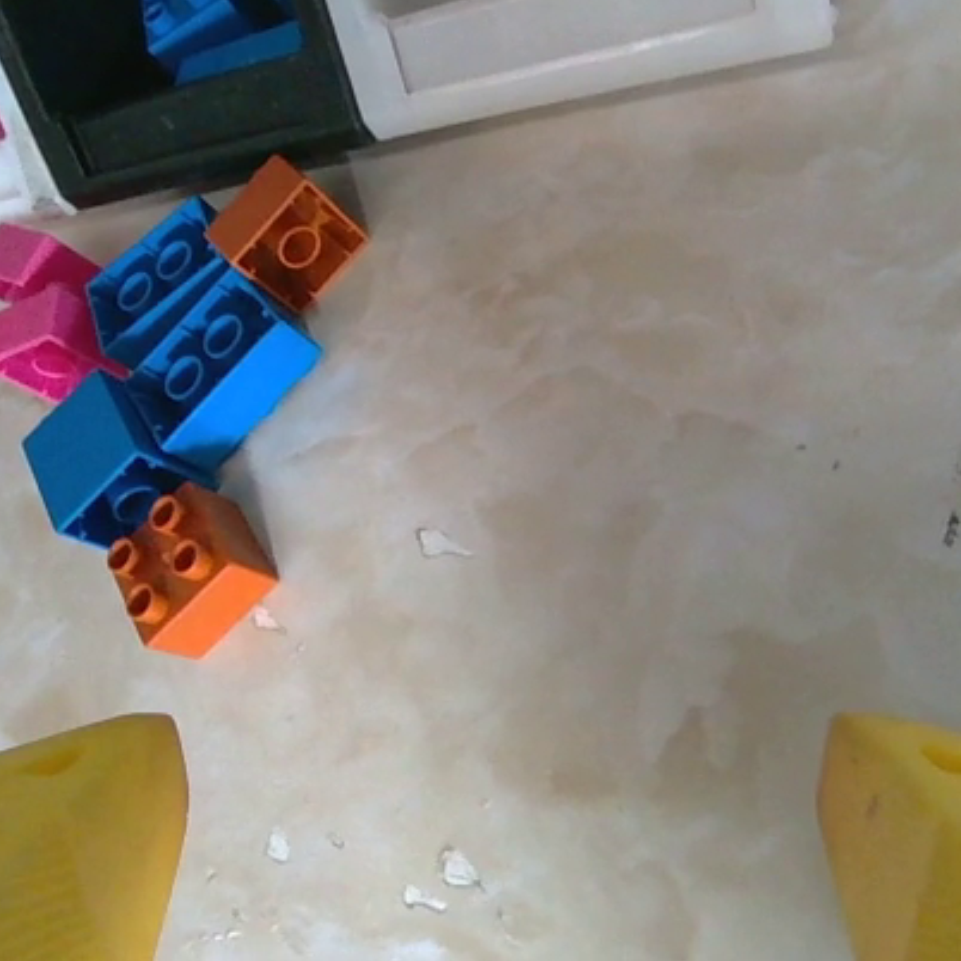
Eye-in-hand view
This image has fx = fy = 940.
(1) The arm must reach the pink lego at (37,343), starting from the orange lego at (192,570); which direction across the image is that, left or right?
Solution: left
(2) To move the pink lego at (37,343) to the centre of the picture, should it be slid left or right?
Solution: right
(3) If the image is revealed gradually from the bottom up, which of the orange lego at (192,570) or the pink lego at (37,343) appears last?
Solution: the pink lego
